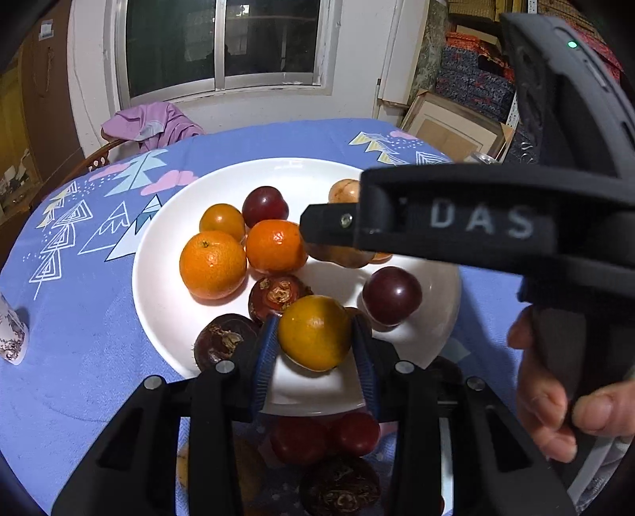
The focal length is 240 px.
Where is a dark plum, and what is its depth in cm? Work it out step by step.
Position in the image: (265, 205)
Endpoints: (241, 211), (284, 200)
Size in pixels = sqrt((284 - 241)**2 + (211 - 200)**2) = 44 px
Real size ~ 3.6 cm
Distance = focal length * real size / size in pixels = 240 * 3.6 / 44 = 19.6 cm
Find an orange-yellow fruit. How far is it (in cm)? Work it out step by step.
Position in the image: (314, 332)
Endpoints: (313, 371), (315, 295)
Size in pixels = sqrt((315 - 313)**2 + (371 - 295)**2) = 76 px
Real size ~ 3.5 cm
Distance = focal length * real size / size in pixels = 240 * 3.5 / 76 = 11.1 cm
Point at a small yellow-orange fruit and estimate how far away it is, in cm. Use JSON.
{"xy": [222, 220], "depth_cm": 17.2}
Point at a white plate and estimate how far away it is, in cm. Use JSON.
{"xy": [159, 286], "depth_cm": 14.7}
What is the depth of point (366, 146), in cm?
38.7
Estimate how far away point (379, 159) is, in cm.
35.3
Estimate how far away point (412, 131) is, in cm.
118.2
